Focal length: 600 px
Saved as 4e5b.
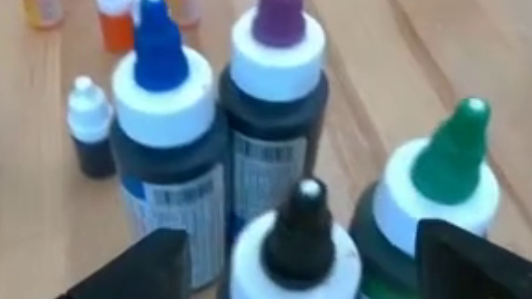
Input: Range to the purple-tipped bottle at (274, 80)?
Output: roughly 17.0 centimeters
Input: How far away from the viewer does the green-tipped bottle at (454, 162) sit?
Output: roughly 13.3 centimeters
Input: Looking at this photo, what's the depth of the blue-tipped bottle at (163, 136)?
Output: roughly 16.1 centimeters
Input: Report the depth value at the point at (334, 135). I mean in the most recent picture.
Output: roughly 27.9 centimeters
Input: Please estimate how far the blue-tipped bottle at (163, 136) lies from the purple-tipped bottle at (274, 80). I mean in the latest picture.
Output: roughly 3.5 centimeters
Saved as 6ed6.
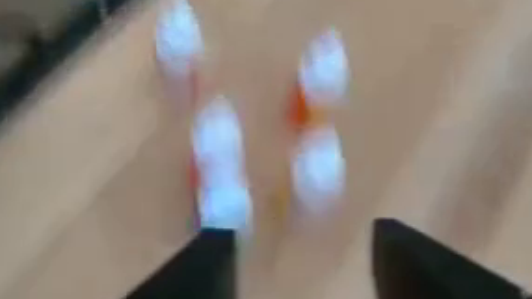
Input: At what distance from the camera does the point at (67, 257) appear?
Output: roughly 21.5 centimeters
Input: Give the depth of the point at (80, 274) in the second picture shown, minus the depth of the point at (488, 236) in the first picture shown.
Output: -3.6 centimeters
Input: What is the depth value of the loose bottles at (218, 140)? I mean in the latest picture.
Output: roughly 20.2 centimeters
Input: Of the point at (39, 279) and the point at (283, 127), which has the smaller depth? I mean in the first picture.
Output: the point at (283, 127)
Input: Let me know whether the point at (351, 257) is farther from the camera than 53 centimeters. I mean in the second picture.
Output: no
